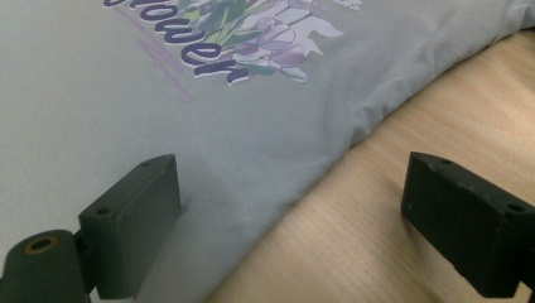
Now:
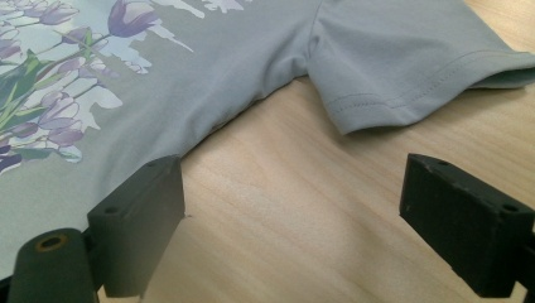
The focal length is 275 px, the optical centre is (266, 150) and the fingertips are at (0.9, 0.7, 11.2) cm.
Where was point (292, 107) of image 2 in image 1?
[520, 58]
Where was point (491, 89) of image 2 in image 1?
out of view
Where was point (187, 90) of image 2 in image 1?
[409, 28]
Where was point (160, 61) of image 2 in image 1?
[371, 0]
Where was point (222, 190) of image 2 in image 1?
[465, 127]
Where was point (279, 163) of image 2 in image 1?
[522, 110]
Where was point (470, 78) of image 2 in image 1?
out of view
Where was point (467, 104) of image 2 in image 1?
out of view
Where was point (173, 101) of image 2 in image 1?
[398, 36]
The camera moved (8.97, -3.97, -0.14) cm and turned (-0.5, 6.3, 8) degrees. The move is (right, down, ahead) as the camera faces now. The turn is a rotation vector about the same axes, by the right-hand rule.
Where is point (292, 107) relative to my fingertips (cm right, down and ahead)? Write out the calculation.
In image 1: (520, 58)
Lens distortion: small
Without the rotation = (520, 58) rotated by (0.5, -6.3, -8) degrees = (456, 34)
Shift in x = 456 - 292 = 164 px
Pixels from centre = 456 - 266 = 190 px
Depth = (focal length × move right - pixels from centre × move ahead) / shift = (275 × 8.97 - 190 × (-0.14)) / 164 = (2466.75 - (-26.6)) / 164 = 2493.35 / 164 = 15.2 cm
Right of the camera = (x - centre x) × depth / focal length = (292 - 266) × 15.2 / 275 = 1.4 cm
Down from the camera = (y - centre y) × depth / focal length = (107 - 150) × 15.2 / 275 = -2.4 cm
From the fingertips = (right, down, depth) - fingertips = (1.4, -2.4, 15.2) - (0.9, 0.7, 11.2) = (0.5, -3.1, 4.0) cm
Is that point where the fingertips would close? no
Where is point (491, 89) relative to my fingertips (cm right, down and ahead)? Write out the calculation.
In image 1: out of view, so can't triangulate
Estimated depth ≈ 15.8 cm
Right of the camera = (x - centre x) × depth / focal length = (491 - 266) × 15.8 / 275 = 12.9 cm
Down from the camera = (y - centre y) × depth / focal length = (89 - 150) × 15.8 / 275 = -3.5 cm
From the fingertips = (right, down, depth) - fingertips = (12.9, -3.5, 15.8) - (0.9, 0.7, 11.2) = (12.0, -4.2, 4.6) cm
Is that point where the fingertips would close? no
